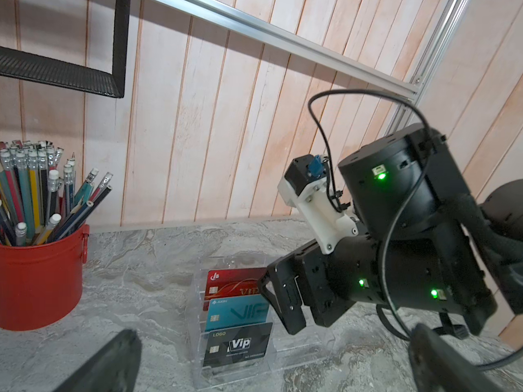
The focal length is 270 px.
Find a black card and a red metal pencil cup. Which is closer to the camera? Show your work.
Black card: at (235, 345), depth ~ 33.7 cm
Red metal pencil cup: at (31, 275), depth ~ 28.4 cm
Compare the depths: 28.4 < 33.7
Closer to the camera: red metal pencil cup
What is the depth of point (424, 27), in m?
0.695
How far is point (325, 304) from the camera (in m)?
0.235
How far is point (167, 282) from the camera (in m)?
0.426
